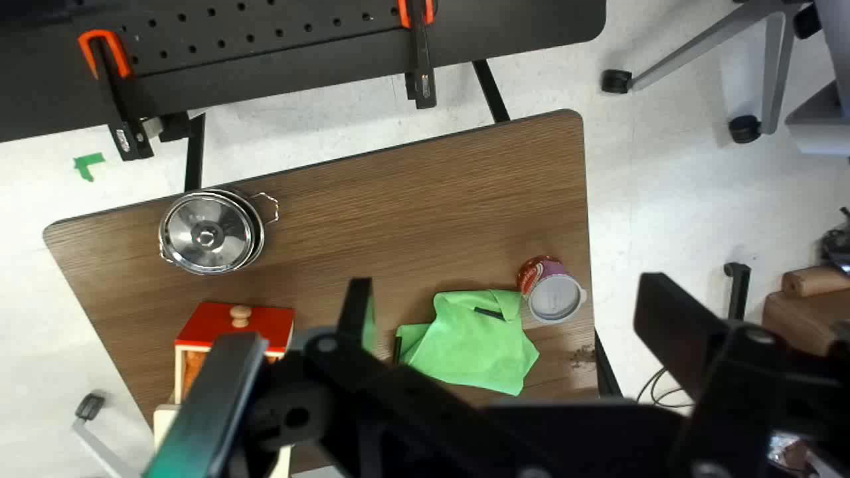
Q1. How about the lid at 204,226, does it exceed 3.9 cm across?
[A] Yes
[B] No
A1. A

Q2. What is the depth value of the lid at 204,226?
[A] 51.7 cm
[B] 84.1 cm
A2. A

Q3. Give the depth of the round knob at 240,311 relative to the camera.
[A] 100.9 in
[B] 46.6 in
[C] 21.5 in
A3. C

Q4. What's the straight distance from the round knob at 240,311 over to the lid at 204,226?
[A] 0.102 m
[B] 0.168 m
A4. A

